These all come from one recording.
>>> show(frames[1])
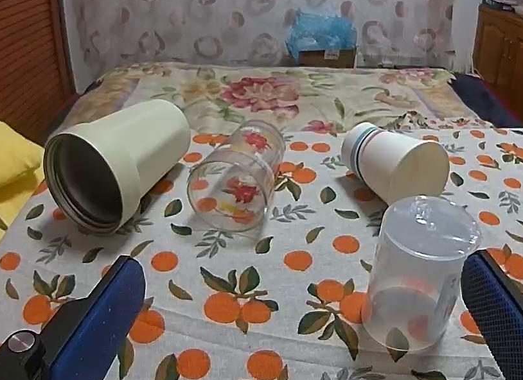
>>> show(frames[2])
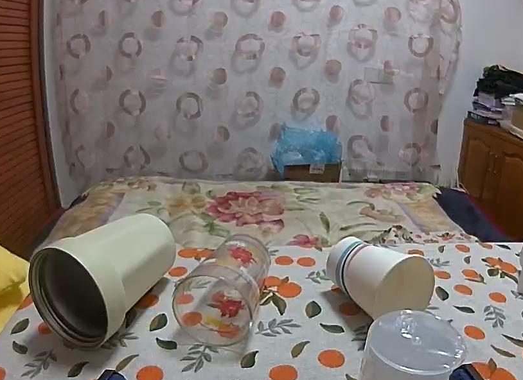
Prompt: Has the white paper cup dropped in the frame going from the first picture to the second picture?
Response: yes

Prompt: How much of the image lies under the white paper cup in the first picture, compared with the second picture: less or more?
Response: more

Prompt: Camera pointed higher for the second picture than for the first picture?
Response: yes

